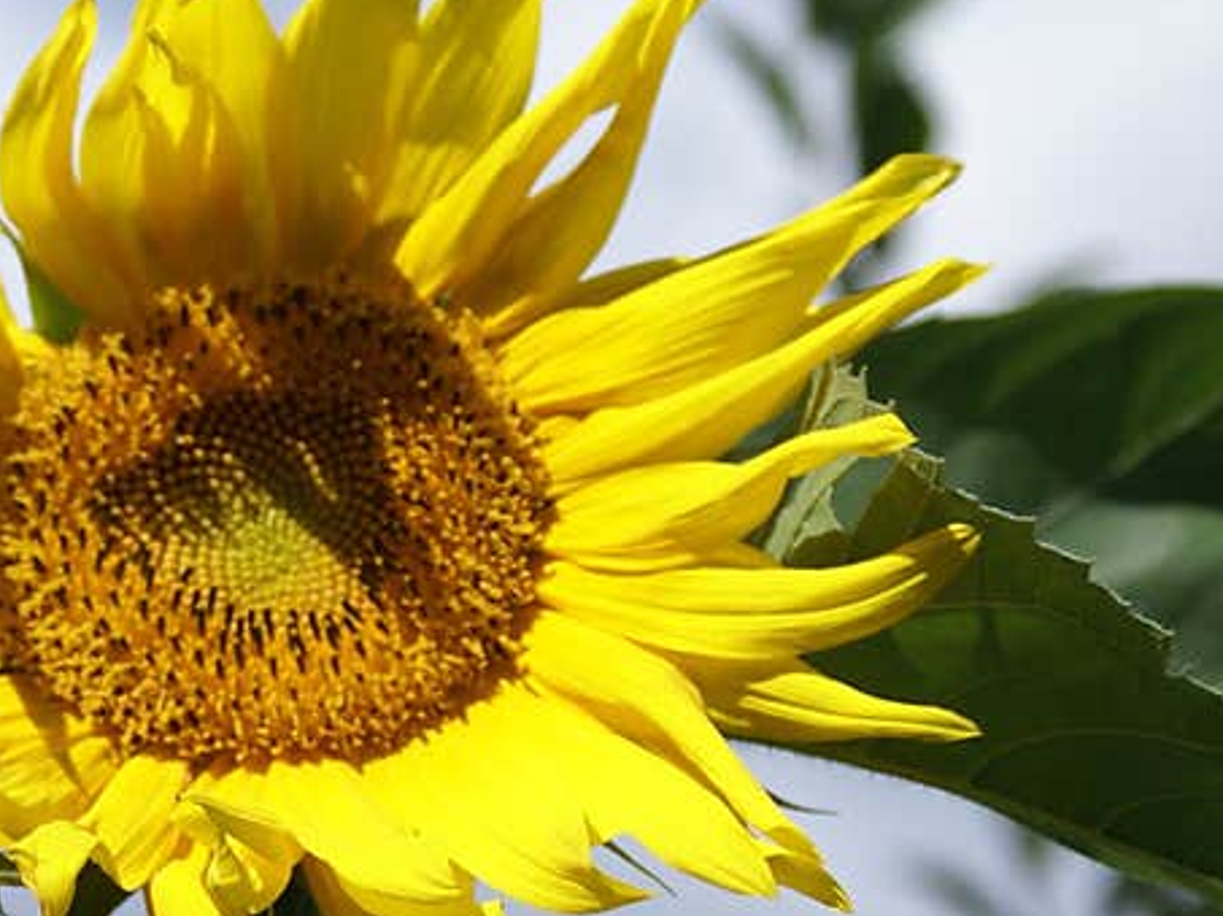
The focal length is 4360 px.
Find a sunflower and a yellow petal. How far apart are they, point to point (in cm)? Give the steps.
Sunflower: pixel (309, 490), depth ≈ 61.3 cm
Yellow petal: pixel (708, 301), depth ≈ 56.1 cm
Difference across the image ≈ 5.6 cm
Depth difference = 61.3 - 56.1 = 5.2 cm
Distance = √(difference across the image² + depth difference²) = √(5.6² + 5.2²) = 7.6 cm
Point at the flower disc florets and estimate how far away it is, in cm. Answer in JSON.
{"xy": [268, 522], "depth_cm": 61.0}
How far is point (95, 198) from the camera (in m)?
0.581
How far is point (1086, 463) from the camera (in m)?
0.636
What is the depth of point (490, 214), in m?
0.582
